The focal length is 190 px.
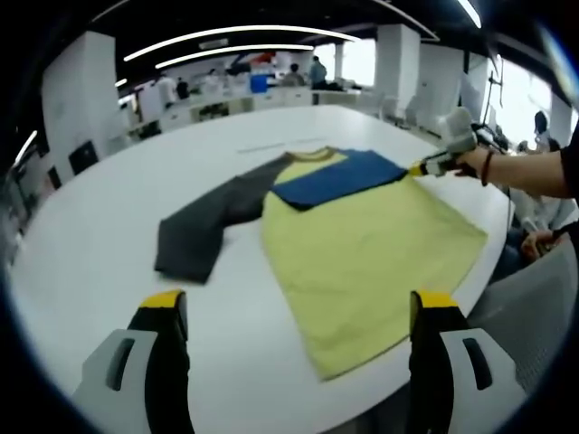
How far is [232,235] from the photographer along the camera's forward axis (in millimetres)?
273

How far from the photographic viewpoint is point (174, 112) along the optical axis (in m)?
1.712

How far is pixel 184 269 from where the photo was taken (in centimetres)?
21.4

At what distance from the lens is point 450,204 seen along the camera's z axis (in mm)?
319

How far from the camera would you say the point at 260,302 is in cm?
19.3

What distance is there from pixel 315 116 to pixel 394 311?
876 mm

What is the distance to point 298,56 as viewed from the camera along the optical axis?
4809 mm

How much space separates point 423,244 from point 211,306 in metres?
0.302

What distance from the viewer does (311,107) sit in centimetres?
103.4

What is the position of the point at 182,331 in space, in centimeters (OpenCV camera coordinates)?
(-5.7, 5.9, 7.0)

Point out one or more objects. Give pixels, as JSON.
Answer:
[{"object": "table", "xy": [91, 244]}]

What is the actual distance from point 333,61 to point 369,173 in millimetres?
6315

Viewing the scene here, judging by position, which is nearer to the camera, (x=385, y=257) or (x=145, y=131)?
(x=385, y=257)

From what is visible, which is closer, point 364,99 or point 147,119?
point 147,119

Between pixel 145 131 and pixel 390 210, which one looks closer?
pixel 390 210

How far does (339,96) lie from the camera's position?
239.0cm

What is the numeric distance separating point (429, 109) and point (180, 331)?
4989 millimetres

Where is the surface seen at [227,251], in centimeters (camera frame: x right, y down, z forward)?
(-9.5, 5.2, 24.9)
